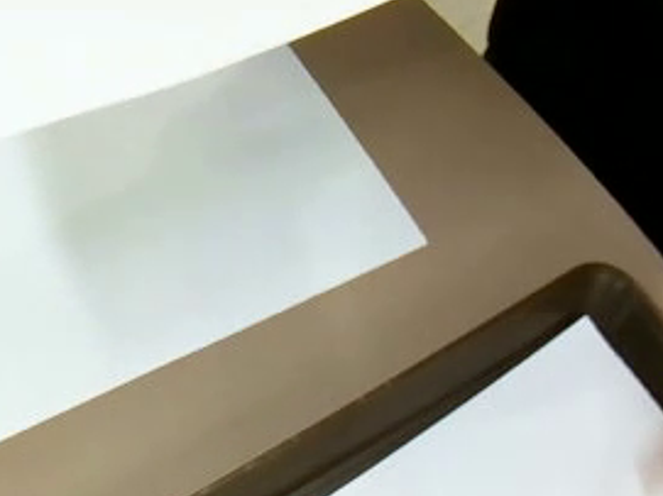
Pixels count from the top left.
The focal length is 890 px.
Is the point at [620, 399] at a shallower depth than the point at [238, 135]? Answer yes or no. Yes.
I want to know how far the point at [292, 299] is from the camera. 50.1cm.
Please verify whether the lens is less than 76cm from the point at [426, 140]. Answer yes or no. Yes.
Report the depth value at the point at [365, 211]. 53.2cm.
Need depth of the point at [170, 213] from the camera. 52.7cm.
